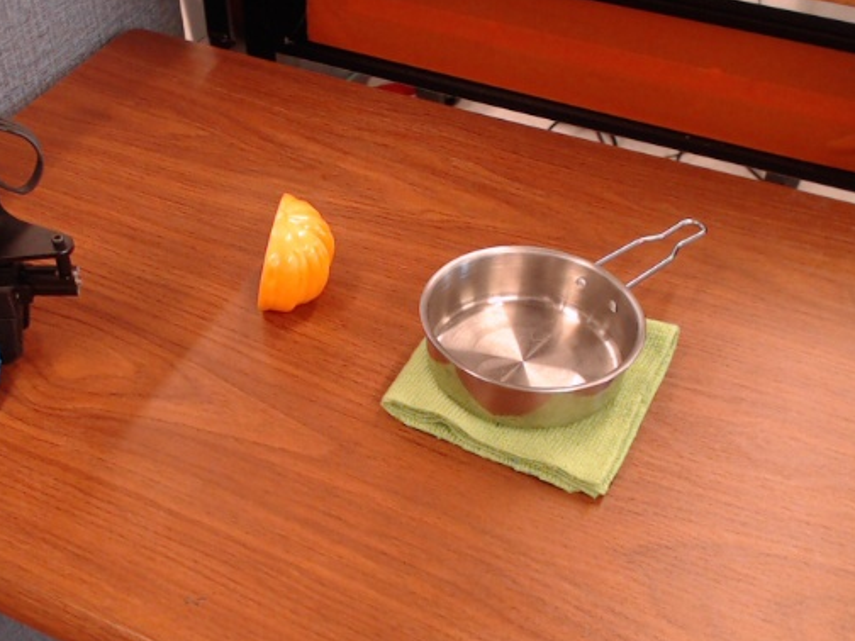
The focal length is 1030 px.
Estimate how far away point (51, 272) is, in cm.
46.6
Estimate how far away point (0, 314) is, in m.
0.464
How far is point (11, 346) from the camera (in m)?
0.482
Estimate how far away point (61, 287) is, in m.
0.467
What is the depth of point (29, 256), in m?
0.447
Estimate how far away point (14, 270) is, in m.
0.456
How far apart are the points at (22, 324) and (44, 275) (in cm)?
2.6
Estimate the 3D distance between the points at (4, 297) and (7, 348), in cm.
3.6
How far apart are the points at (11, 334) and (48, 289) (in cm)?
3.0
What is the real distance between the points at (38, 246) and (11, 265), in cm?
1.7
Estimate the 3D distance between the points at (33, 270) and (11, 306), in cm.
1.9
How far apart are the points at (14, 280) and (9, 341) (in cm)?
3.6
